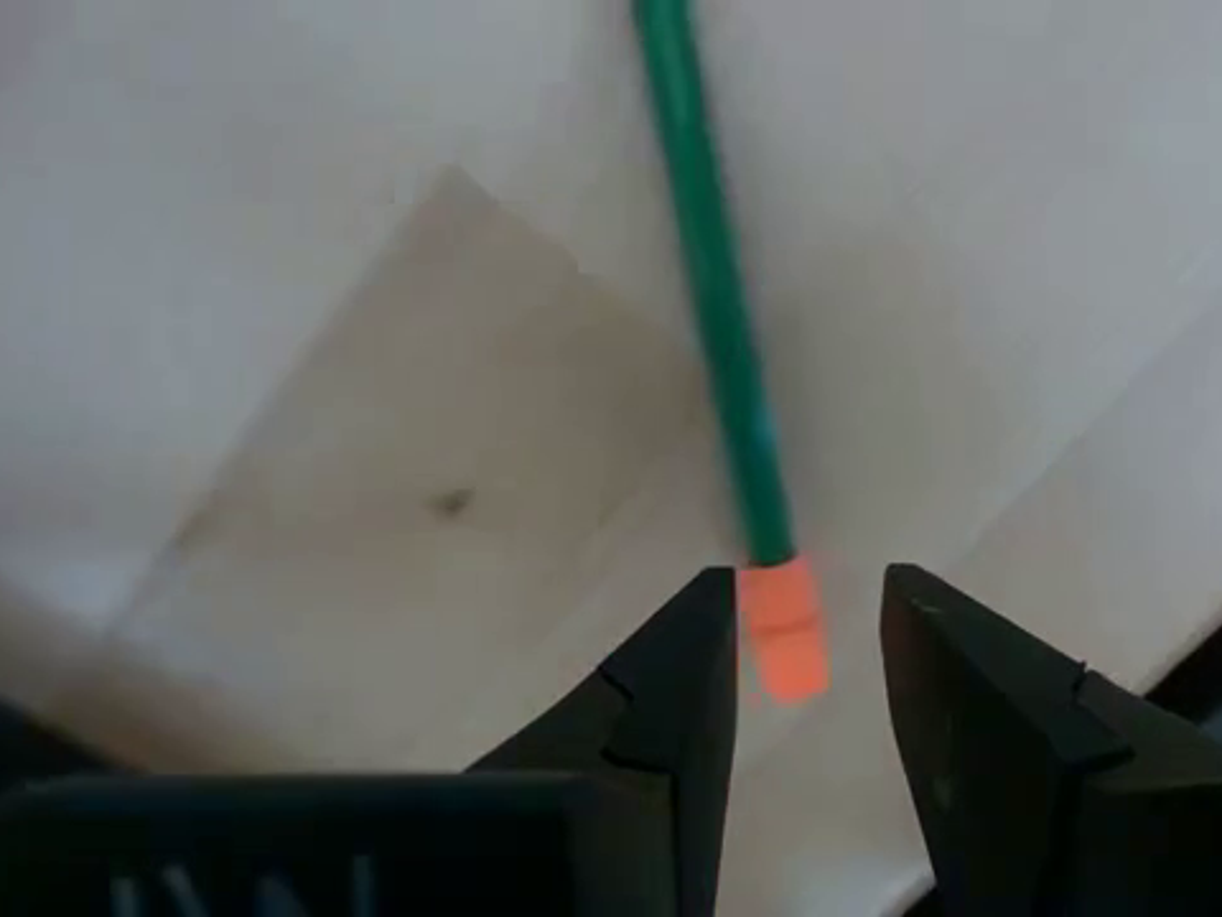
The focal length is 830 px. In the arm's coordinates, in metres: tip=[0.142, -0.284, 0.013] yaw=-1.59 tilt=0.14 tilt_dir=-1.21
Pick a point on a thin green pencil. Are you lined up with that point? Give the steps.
Thin green pencil: pixel (709, 281)
Spot straight below the gripper: (777, 553)
Error right in the image ≈ -0.011 m
Error up in the image ≈ 0.041 m
Image right, in the arm's axes = (cos(yaw), sin(yaw)) = (cos(-1.59), sin(-1.59)) = (-0.019, -1.000)
Image up, in the arm's axes = (-sin(yaw), cos(yaw)) = (1.000, -0.019)
Move = error right · image right + error up · image up = -0.011 · (-0.019, -1.000) + 0.041 · (1.000, -0.019) = (0.041, 0.010) m
Target = tip + move = (0.142, -0.284) + (0.041, 0.010) = (0.183, -0.274) m
Length of the move = √(0.041² + 0.010²) = 0.042 m
Lined up (within 0.02 m)? 0.042 ≥ 0.02, so no
